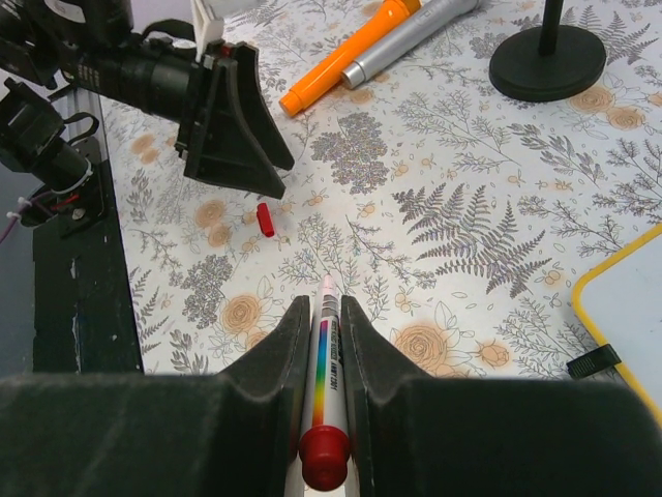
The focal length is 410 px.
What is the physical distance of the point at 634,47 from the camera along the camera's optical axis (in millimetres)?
429

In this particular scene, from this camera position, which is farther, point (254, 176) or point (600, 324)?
point (254, 176)

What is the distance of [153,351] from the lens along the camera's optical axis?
1.303 feet

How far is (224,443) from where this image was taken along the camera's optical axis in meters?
0.042

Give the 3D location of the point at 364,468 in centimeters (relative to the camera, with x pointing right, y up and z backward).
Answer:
(0.5, -3.4, -6.4)

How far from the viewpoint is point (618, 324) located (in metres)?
0.264

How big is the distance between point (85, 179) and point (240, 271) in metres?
0.317

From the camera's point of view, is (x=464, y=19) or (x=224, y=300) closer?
(x=224, y=300)

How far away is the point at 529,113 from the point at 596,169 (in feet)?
0.316

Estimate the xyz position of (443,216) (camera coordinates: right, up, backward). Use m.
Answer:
(0.106, 0.034, -0.385)

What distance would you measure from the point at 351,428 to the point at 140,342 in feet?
1.255

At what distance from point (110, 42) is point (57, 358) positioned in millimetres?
323

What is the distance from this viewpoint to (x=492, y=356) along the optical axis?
30.7 centimetres

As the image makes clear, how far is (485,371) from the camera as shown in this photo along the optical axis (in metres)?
0.303

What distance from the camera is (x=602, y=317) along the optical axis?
0.271m

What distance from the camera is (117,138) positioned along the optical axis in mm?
628

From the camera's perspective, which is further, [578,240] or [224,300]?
[224,300]

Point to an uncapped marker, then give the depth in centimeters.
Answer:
(323, 362), 10.6 centimeters
